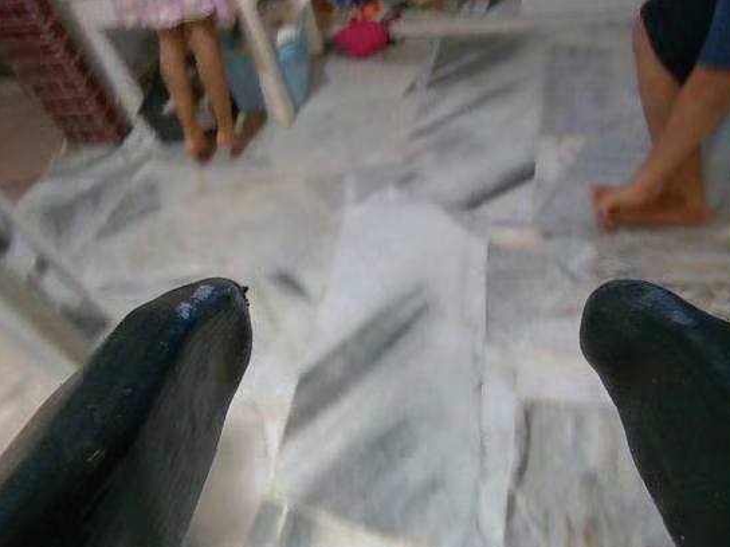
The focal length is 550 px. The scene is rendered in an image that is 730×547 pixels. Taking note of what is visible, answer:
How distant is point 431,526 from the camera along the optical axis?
2.563ft

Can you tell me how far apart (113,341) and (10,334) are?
601 mm

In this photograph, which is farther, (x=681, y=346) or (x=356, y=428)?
(x=356, y=428)

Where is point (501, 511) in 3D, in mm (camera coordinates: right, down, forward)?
(196, 342, 777)

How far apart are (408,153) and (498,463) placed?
77.4 centimetres

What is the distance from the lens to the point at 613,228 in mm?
1063

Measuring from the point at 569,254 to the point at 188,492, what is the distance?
1.053m

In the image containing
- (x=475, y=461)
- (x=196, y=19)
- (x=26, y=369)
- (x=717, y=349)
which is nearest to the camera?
(x=717, y=349)

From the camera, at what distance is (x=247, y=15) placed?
51.57 inches

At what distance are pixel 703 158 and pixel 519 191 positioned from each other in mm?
349

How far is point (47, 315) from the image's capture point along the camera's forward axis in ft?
2.119

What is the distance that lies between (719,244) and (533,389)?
1.552ft

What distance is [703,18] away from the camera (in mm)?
816

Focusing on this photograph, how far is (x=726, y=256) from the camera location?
0.974 metres

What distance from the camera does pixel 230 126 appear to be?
1404 mm

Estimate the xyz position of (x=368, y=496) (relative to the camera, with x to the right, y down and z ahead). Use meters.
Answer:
(0.006, 0.336, 0.823)

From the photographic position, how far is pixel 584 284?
0.988 metres

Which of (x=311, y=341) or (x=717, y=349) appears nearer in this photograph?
(x=717, y=349)

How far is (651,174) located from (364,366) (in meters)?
0.605

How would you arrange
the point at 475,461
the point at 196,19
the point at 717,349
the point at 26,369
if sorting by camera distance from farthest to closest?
the point at 196,19, the point at 475,461, the point at 26,369, the point at 717,349

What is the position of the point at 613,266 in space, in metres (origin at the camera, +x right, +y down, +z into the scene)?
(0.465, -0.014, 1.003)

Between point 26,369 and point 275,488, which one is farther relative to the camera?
point 275,488

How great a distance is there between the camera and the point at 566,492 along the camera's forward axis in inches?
30.58
